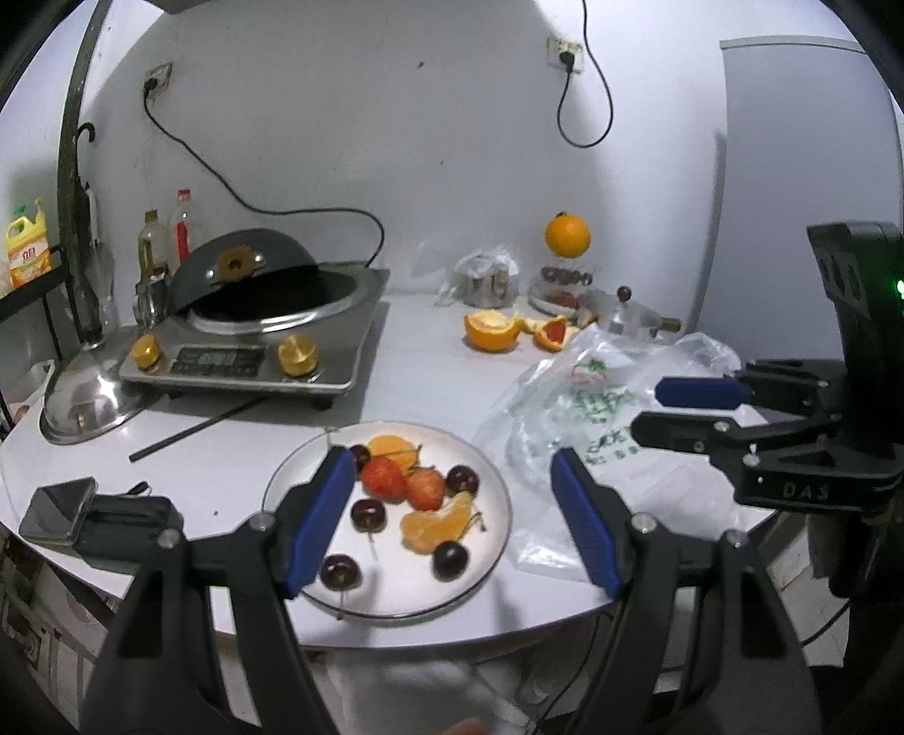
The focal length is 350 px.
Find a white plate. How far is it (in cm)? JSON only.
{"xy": [400, 585], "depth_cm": 19.5}
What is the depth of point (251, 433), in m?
0.326
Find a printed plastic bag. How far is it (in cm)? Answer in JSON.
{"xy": [582, 399], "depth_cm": 42.2}
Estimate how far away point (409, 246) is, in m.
0.729
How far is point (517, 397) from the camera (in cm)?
36.7
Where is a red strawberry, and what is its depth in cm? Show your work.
Position in the image: (381, 475)
Opposite edges: (365, 464), (405, 496)
Size in pixels = sqrt((405 - 365)^2 + (496 - 464)^2) = 51 px
Real size ≈ 4.0 cm
Depth = focal length * real size / size in pixels = 350 * 4.0 / 51 = 27.5 cm
